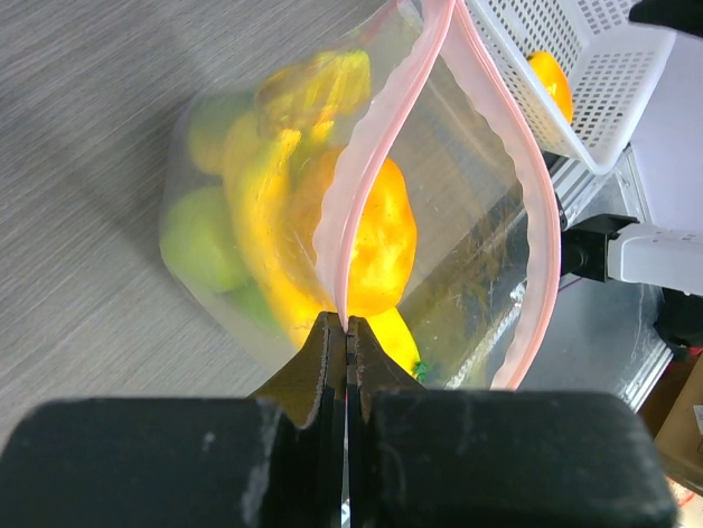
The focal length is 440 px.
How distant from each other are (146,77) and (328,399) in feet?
1.235

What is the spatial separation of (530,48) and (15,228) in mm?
613

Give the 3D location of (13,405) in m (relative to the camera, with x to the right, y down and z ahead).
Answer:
(-0.273, 0.114, 0.352)

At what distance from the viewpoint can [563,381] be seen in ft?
2.485

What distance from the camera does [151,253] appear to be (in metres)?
0.389

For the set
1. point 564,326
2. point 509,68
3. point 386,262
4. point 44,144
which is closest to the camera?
point 386,262

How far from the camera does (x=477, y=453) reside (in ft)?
0.103

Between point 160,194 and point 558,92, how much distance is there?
0.477 metres

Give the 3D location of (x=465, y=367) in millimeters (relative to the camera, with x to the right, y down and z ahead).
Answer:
(160, 145, 618)

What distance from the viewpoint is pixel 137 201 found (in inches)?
14.79

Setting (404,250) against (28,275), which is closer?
(404,250)

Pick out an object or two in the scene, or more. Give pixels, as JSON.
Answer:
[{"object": "pink zipper", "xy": [350, 179]}]

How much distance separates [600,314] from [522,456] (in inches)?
34.38

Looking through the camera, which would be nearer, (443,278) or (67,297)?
(67,297)

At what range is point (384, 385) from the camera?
3.39 inches

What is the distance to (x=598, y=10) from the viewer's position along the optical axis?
0.603 metres

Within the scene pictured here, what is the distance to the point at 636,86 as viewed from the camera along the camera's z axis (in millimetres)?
576

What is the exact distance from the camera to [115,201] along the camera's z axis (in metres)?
0.368
